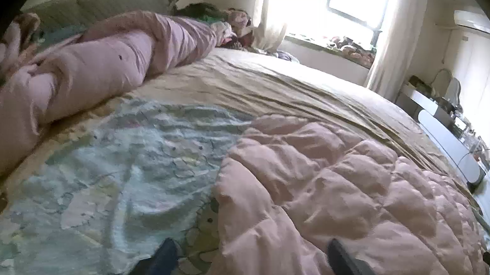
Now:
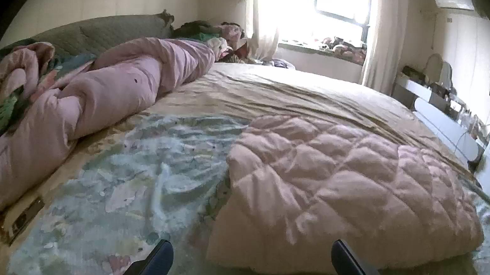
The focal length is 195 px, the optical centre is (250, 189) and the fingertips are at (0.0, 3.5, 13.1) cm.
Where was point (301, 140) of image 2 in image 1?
[325, 161]
